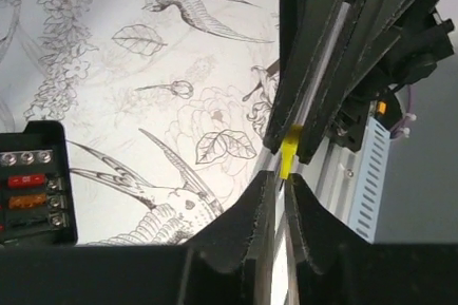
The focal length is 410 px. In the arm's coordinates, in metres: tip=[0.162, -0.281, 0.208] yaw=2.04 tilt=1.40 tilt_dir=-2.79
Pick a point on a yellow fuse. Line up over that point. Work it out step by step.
Yellow fuse: at (288, 147)
Where the gripper would land: (266, 179)
Gap right in the picture ≈ -0.005 m (as if seen from straight overhead; perspective puts the point's pixel right of the landing spot)
Gap up in the picture ≈ 0.003 m
Picture right, in the arm's axes = (cos(yaw), sin(yaw)) = (cos(2.04), sin(2.04)) = (-0.452, 0.892)
Picture up, in the arm's axes = (-sin(yaw), cos(yaw)) = (-0.892, -0.452)
Move = gap right × picture right + gap up × picture up = -0.005 × (-0.452, 0.892) + 0.003 × (-0.892, -0.452) = (0.000, -0.006) m
New position = tip + move = (0.162, -0.281) + (0.000, -0.006) = (0.162, -0.287) m
Distance to move = √(0.000² + (-0.006)²) = 0.006 m
Lined up already (within 0.02 m)? 0.006 < 0.02, so yes
